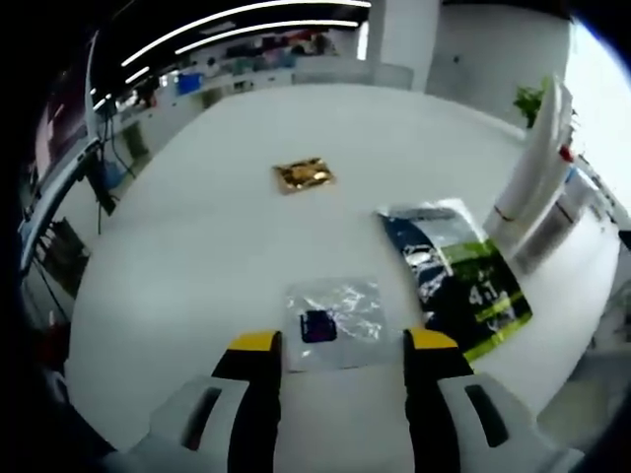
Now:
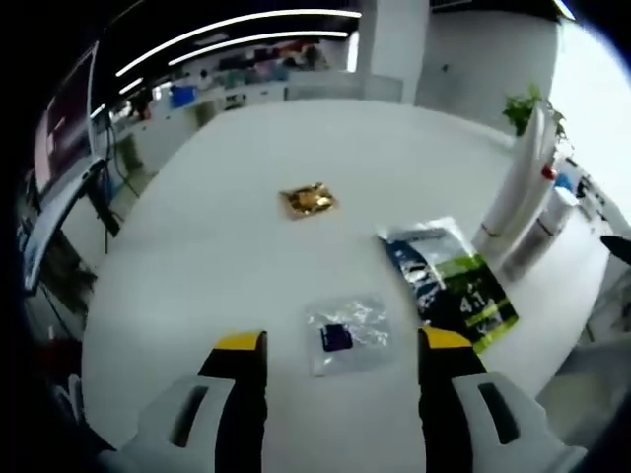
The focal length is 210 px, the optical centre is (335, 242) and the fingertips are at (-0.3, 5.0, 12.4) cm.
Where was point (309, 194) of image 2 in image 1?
[304, 168]
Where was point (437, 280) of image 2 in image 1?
[443, 264]
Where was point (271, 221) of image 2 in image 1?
[264, 196]
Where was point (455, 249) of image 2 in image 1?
[464, 232]
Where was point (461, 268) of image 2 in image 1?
[471, 253]
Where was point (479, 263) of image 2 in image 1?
[491, 250]
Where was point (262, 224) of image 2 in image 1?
[252, 198]
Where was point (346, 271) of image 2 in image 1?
[338, 250]
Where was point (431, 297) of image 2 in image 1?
[436, 283]
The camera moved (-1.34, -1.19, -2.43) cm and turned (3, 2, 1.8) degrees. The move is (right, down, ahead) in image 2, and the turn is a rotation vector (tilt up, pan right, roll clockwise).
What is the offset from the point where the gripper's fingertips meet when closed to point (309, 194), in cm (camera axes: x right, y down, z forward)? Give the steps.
In image 1: (304, 168)
Lens distortion: small
With the camera's turn undone = (304, 168) rotated by (-3, -2, -1.8) degrees = (295, 181)
Parallax in x = 295 − 309 = -14 px
Pixels from centre = 295 − 335 = -40 px
Depth = (focal length × move right − pixels from centre × move ahead) / parallax = (210 × (-1.34) − (-40) × (-2.43)) / (-14) = (-281.4 − 97.2) / (-14) = -378.6 / (-14) = 27.0 cm
Right of the camera ≈ -3.4 cm
Down from the camera ≈ -6.4 cm
Offset = (right, down, depth) − fingertips = (-3.4, -6.4, 27.0) − (-0.3, 5.0, 12.4) = (-3.1, -11.4, 14.6) cm
Is that point where the fingertips would close? no
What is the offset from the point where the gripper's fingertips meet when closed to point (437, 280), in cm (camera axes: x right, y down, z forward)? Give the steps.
In image 1: (443, 264)
Lens distortion: small
With the camera's turn undone = (443, 264) rotated by (-3, -2, -1.8) degrees = (435, 271)
Parallax in y = 271 − 280 = -9 px, too small to triangulate
Estimated depth ≈ 18.0 cm
Right of the camera ≈ 9.7 cm
Down from the camera ≈ 3.6 cm
Offset = (right, down, depth) − fingertips = (9.7, 3.6, 18.0) − (-0.3, 5.0, 12.4) = (10.0, -1.4, 5.6) cm
Is that point where the fingertips would close? no
